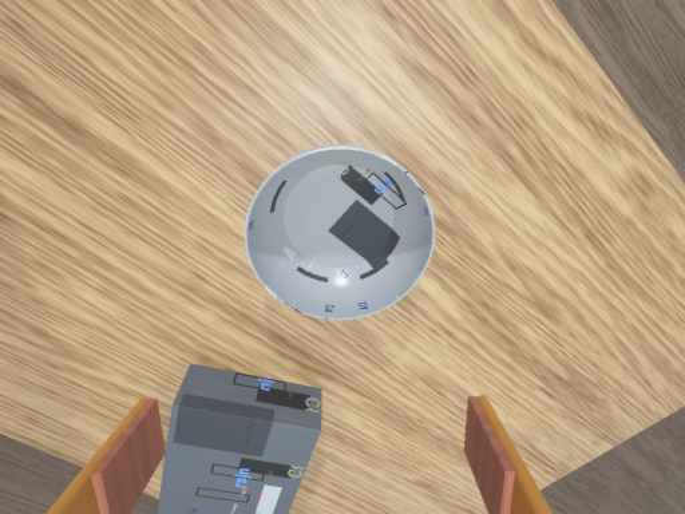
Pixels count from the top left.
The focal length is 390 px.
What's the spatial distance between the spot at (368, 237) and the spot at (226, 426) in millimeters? approx. 207 millimeters
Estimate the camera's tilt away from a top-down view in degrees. approx. 27 degrees
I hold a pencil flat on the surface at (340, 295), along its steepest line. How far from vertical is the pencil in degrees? approx. 26 degrees
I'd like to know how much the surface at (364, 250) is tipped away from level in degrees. approx. 0 degrees
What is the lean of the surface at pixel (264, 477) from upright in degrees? approx. 90 degrees
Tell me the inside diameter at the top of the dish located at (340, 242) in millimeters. approx. 127 millimeters
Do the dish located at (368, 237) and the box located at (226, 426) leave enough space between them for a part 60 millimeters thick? yes
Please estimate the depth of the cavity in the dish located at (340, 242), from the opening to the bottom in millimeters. approx. 43 millimeters
